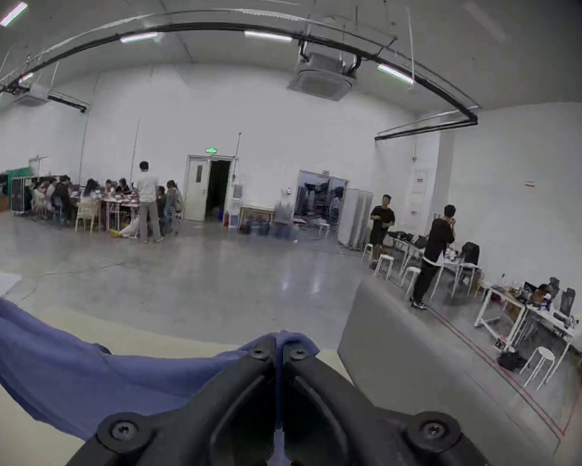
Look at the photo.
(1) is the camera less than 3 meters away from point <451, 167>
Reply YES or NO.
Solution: NO
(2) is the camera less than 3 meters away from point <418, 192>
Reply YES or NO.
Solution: NO
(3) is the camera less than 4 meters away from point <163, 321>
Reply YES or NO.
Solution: YES
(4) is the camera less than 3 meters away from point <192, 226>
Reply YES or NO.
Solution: NO
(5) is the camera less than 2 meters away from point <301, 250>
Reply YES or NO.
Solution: NO
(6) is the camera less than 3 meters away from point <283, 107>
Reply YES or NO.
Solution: NO
